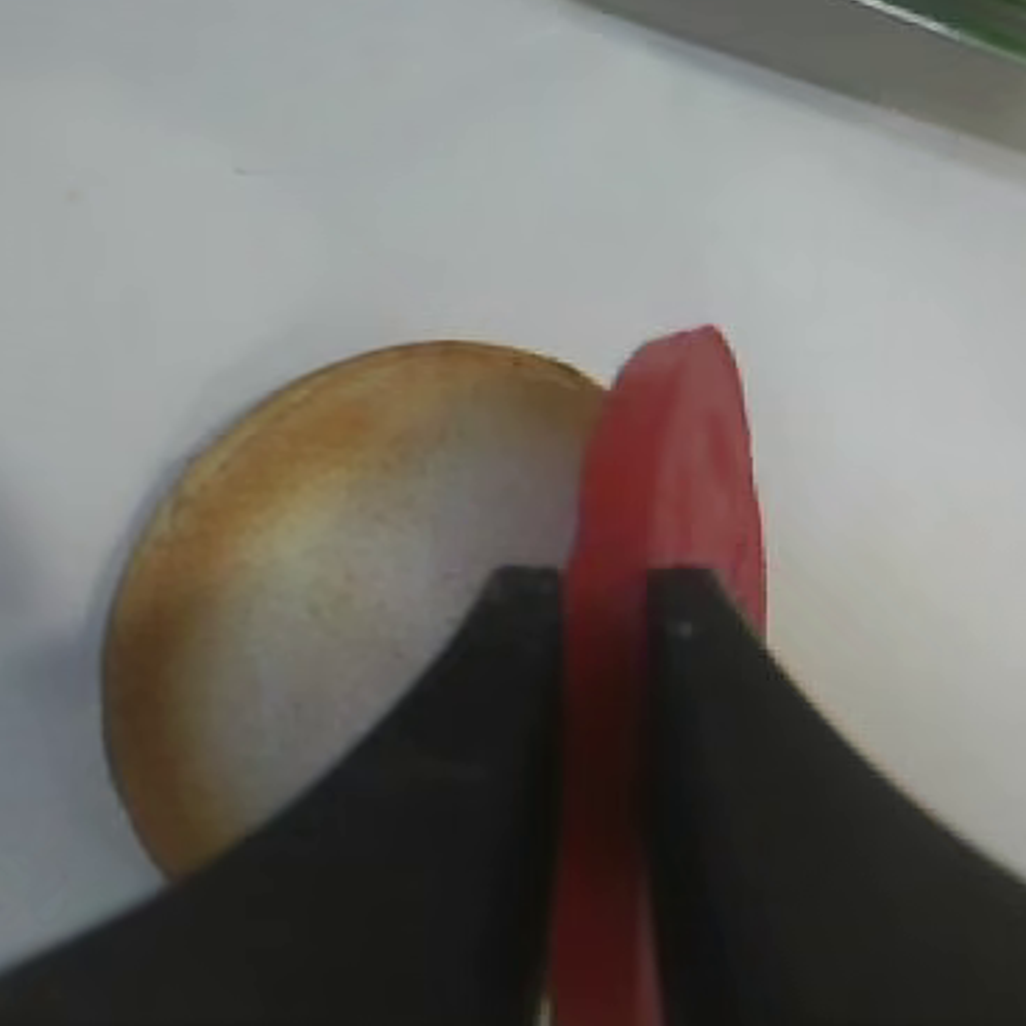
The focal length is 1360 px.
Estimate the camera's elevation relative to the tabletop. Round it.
roughly 21 cm

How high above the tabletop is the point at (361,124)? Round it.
roughly 0 cm

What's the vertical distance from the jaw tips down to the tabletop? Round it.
roughly 9 cm

